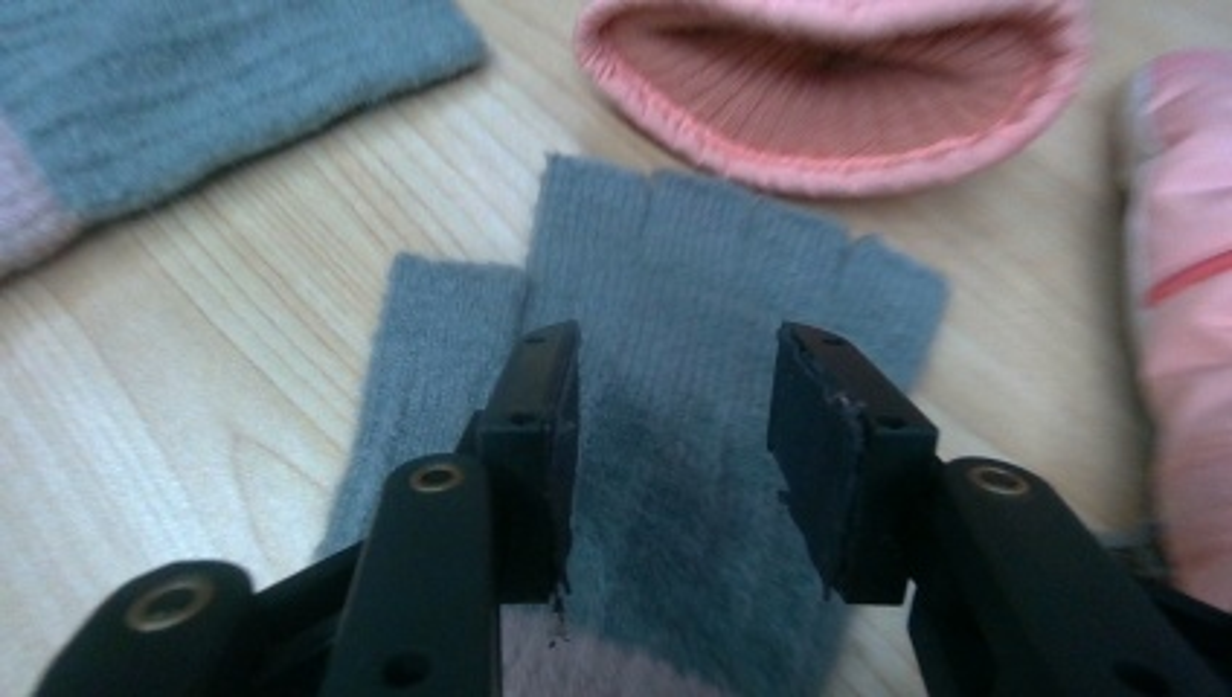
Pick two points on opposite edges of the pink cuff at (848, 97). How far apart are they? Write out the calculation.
True span ~ 9.6 cm
Opposite edges: (611, 97), (1070, 97)
Span in the image = 1070 - 611 = 459 px
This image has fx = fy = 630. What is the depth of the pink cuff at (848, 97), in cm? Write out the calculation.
Depth = focal length * true span / span in the image = 630 * 9.6 / 459 = 13.2 cm
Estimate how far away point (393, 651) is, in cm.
4.7
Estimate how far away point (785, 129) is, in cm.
14.4
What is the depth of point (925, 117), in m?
0.14
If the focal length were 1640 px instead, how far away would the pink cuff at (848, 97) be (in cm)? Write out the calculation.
Depth = focal length * true span / span in the image = 1640 * 9.6 / 459 = 34.3 cm
